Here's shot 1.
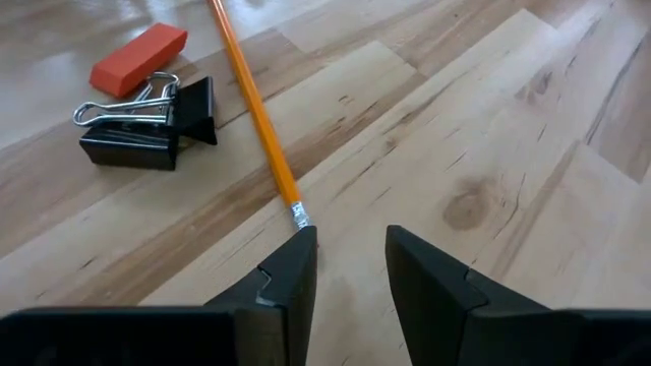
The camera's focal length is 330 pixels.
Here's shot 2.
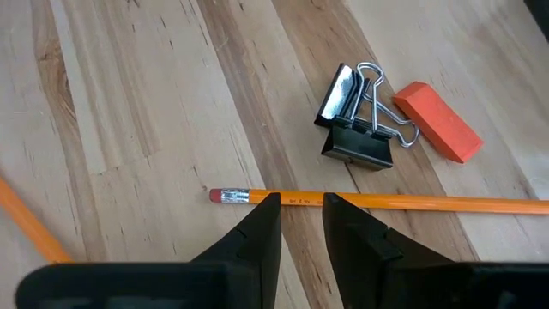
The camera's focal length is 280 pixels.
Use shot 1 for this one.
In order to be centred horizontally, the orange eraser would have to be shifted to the right.
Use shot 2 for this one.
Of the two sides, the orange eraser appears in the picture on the right.
